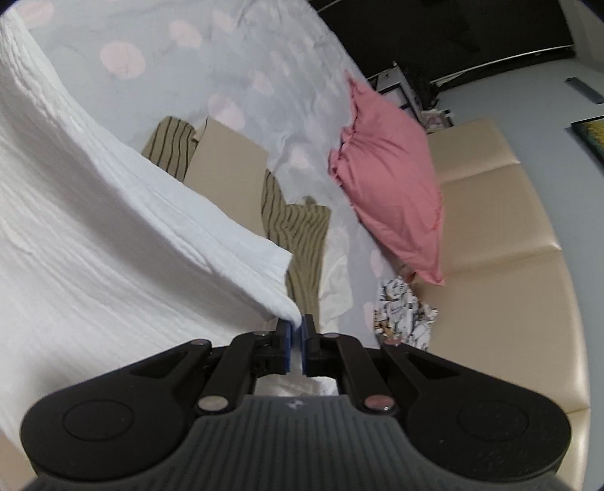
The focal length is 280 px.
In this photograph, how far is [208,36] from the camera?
37.2cm

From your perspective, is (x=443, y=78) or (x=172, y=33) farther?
(x=443, y=78)

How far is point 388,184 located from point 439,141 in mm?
875

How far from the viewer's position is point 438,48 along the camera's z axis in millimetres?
1465

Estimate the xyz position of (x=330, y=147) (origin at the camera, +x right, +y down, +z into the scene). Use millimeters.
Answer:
(76, -250, 626)

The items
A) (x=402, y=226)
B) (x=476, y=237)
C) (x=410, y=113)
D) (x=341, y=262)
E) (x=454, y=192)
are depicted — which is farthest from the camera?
(x=410, y=113)

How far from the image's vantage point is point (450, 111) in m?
1.519

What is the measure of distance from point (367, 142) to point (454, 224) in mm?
451

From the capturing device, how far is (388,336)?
589 mm

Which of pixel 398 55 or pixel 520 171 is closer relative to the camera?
pixel 520 171

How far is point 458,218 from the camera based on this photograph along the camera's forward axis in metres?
0.869

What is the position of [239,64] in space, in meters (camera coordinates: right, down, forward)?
(-0.105, -0.348, 0.425)

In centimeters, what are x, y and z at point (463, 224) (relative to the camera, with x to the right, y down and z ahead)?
(56.5, -9.9, 84.1)

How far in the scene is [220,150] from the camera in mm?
307

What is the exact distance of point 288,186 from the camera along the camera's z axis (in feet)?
1.497

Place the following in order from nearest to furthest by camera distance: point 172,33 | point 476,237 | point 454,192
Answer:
point 172,33 → point 476,237 → point 454,192

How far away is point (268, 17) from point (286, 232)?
0.640m

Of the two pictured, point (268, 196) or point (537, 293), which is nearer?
point (268, 196)

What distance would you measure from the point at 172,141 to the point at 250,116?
0.610ft

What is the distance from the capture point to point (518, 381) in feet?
1.483

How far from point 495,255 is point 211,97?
0.828m

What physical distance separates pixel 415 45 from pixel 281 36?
1.592m

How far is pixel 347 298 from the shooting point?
452 millimetres
